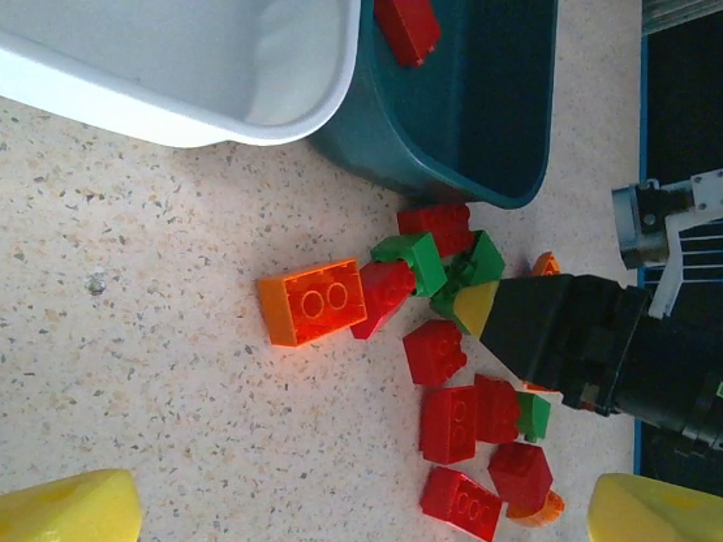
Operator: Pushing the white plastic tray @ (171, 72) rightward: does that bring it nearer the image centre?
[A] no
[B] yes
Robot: [B]
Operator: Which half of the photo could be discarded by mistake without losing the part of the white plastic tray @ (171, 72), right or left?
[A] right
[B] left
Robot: [A]
